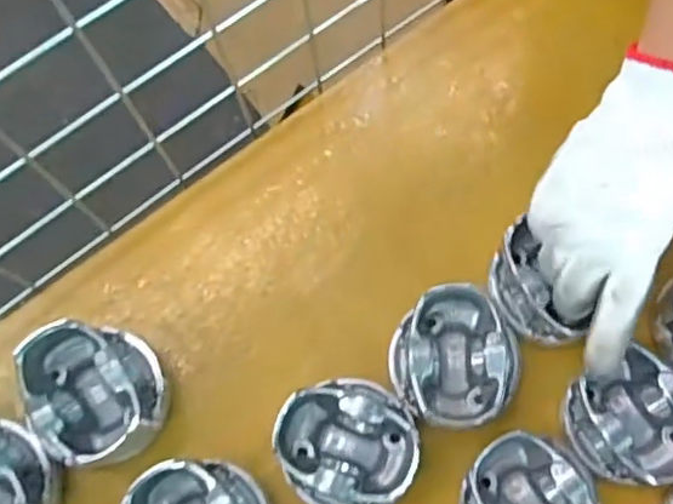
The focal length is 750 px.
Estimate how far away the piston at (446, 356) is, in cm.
45.5
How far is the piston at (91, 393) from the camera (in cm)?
45.3
